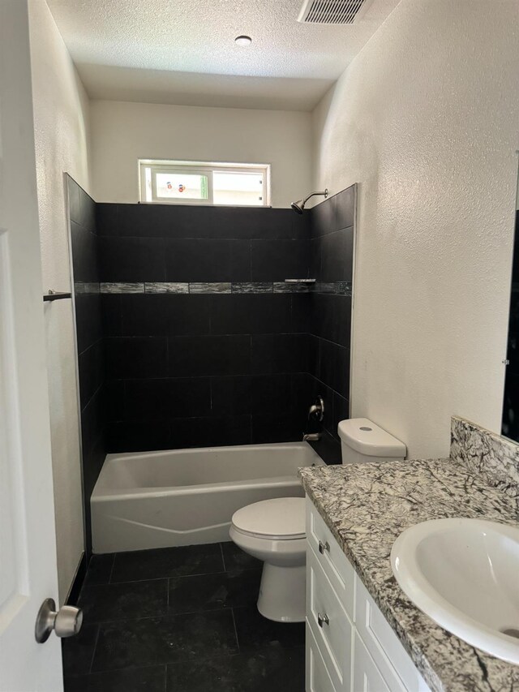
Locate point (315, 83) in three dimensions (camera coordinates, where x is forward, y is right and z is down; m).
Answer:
(2.84, 0.34, -1.57)

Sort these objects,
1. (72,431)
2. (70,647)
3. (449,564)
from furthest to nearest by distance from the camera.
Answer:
(72,431) > (70,647) > (449,564)

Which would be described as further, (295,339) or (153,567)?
(295,339)

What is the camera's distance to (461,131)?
1.59m

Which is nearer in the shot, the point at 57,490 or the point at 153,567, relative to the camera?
the point at 57,490

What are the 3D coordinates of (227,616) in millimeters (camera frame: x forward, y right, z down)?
(2178, -147, 1241)

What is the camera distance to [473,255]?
1.54m

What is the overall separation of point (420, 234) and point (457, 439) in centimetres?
80

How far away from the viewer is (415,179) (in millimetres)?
1899

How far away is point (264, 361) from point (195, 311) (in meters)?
0.62

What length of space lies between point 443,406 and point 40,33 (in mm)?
2180

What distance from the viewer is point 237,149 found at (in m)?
3.24

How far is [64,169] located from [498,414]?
217 cm

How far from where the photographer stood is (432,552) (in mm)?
1131

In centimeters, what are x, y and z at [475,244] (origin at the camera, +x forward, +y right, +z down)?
(153, 70, -33)

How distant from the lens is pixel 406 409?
202 centimetres

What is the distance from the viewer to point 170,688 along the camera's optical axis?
5.85 feet

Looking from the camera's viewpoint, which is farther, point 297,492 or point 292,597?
point 297,492

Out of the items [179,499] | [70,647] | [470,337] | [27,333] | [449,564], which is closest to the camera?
[27,333]

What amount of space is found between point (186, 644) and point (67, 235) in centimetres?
194

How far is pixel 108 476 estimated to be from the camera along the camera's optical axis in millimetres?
3064

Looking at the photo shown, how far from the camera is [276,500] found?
2.42 m

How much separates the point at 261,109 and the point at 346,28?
1102mm
